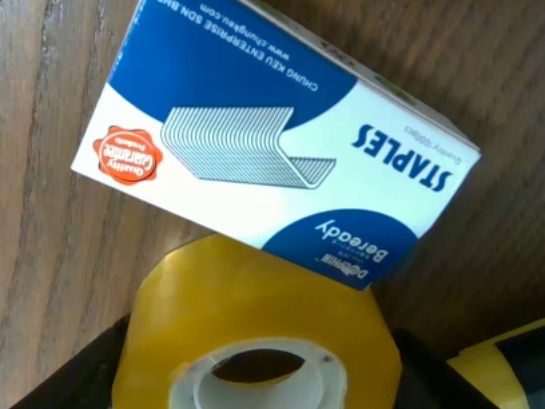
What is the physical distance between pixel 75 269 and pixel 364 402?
6.0 cm

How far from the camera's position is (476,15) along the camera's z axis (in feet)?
0.219

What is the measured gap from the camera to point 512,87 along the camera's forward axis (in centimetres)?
7.4

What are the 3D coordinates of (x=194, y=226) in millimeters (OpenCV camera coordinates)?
(-15, 4, 81)

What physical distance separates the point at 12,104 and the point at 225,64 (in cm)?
3.7

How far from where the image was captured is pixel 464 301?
100 mm

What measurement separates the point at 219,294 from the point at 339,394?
0.102 ft

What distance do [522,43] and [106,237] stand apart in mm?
79

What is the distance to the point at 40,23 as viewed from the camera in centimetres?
6.0

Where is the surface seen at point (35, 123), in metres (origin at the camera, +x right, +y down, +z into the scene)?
(-0.038, -0.013, 0.067)

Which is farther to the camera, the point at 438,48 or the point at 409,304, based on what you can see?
the point at 409,304

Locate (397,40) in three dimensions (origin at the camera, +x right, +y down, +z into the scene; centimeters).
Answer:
(1.9, -2.5, 6.8)

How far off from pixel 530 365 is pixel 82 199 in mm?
98

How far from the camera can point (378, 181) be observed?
0.063 metres

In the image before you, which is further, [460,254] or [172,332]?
[460,254]

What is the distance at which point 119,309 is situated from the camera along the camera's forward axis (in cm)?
9.0

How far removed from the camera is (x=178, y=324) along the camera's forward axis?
2.72 inches

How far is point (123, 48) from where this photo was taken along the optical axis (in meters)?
0.051

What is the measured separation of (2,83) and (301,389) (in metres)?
0.078

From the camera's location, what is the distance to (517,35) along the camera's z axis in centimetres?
6.9
